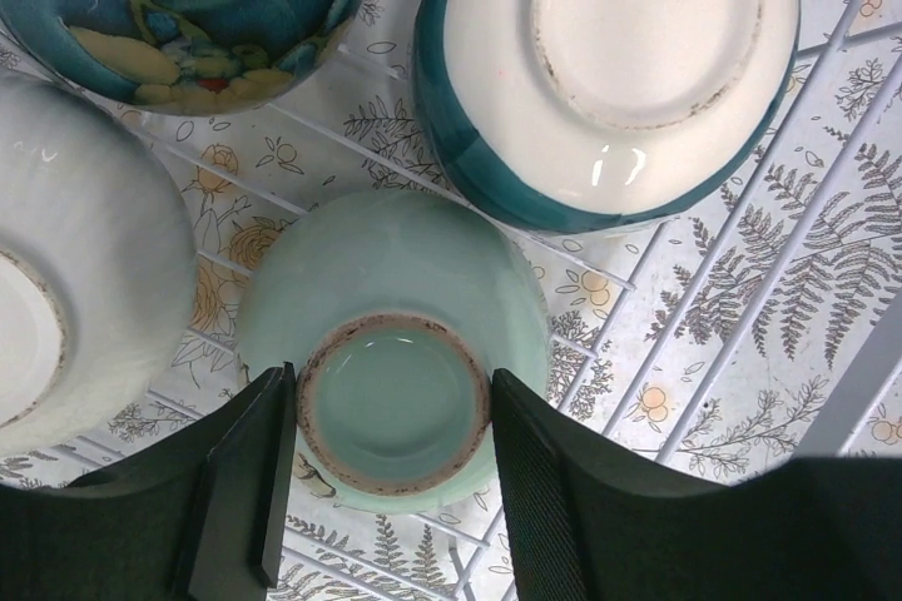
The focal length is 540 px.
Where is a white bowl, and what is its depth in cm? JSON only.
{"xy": [6, 249], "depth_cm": 11.9}
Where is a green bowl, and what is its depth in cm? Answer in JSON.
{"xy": [393, 256], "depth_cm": 15.7}
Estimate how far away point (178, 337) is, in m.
0.176
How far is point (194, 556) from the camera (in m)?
0.074
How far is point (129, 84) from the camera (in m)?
0.140
